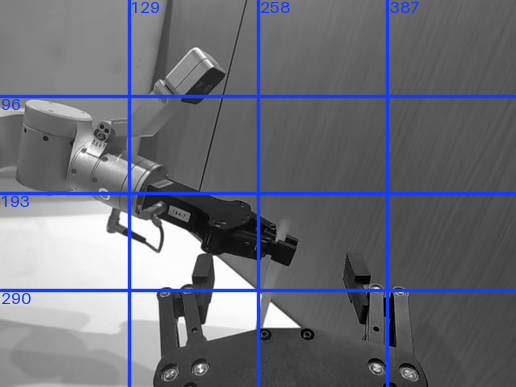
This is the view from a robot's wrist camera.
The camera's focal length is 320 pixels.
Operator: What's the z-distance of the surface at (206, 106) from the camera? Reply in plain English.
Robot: That's 76.9 centimetres.
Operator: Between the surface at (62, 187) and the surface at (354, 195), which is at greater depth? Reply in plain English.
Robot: It's the surface at (354, 195).
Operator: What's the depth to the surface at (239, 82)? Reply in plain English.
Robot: About 68.5 centimetres.
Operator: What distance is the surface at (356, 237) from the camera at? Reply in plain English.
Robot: Its depth is about 49.7 centimetres.
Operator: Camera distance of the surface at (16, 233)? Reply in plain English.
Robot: Maybe 60.6 centimetres.
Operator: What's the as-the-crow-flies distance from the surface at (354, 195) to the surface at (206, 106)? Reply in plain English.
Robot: approx 44.4 centimetres
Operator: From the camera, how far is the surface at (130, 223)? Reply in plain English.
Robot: Roughly 77.1 centimetres from the viewpoint.
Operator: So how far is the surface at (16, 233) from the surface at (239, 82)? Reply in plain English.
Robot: Just about 53.8 centimetres.
